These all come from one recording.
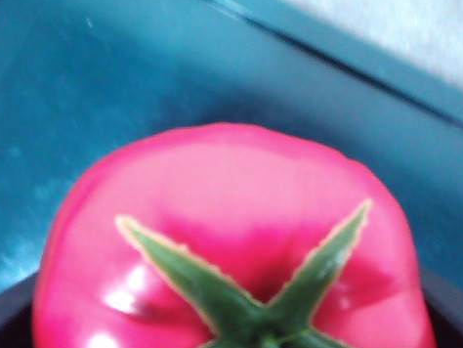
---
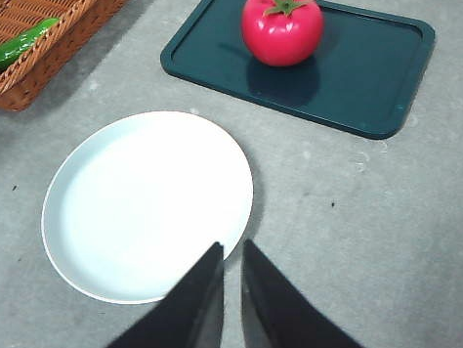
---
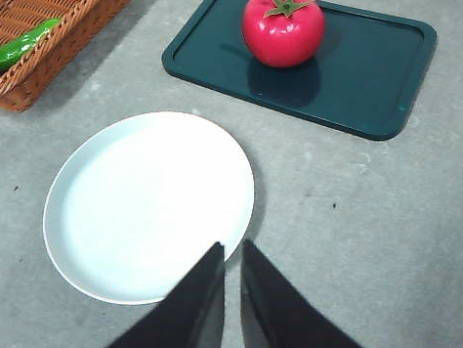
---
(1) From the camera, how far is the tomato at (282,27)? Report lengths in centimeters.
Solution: 42 centimetres
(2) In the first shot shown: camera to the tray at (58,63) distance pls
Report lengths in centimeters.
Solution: 14 centimetres
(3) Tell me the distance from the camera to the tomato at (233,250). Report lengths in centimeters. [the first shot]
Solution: 7 centimetres
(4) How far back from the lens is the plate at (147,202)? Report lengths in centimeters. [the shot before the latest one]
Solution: 39 centimetres
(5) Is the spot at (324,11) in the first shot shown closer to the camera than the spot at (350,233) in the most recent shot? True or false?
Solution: true
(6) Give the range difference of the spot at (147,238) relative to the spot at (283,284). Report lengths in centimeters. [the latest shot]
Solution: 28 centimetres
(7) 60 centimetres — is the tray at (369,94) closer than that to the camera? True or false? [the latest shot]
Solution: true
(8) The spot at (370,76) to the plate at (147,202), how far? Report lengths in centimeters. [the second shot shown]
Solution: 25 centimetres
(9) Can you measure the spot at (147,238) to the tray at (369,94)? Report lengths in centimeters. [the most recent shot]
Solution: 25 centimetres
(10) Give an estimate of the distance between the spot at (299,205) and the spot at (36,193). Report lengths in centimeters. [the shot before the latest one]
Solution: 24 centimetres
